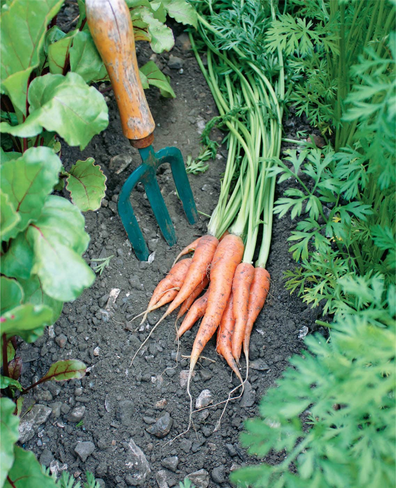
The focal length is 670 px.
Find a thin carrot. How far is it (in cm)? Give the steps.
Location: (217, 295)
Edges: (191, 411), (234, 235)
Size in pixels = √((234 − 191)² + (411 − 235)²) = 181 px
Physical size ≈ 20.4 cm
Depth = focal length × physical size / size in pixels = 670 × 20.4 / 181 = 75.5 cm
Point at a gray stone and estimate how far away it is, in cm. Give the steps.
Location: (32, 421)
Edges: (19, 441), (45, 405)
Size in pixels = √((45 − 19)² + (441 − 405)²) = 44 px
Physical size ≈ 4.3 cm
Depth = focal length × physical size / size in pixels = 670 × 4.3 / 44 = 65.5 cm
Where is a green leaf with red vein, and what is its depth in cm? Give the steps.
Location: (60, 250)
Edges: (54, 195), (66, 300)
Size in pixels = √((66 − 54)² + (300 − 195)²) = 106 px
Physical size ≈ 8.8 cm
Depth = focal length × physical size / size in pixels = 670 × 8.8 / 106 = 55.6 cm
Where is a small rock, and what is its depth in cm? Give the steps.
Location: (136, 465)
Edges: (132, 439), (138, 485)
Size in pixels = √((138 − 132)² + (485 − 439)²) = 46 px
Physical size ≈ 4.5 cm
Depth = focal length × physical size / size in pixels = 670 × 4.5 / 46 = 65.5 cm
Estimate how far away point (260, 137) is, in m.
0.824
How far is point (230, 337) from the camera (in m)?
0.730
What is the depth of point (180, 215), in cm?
83.2
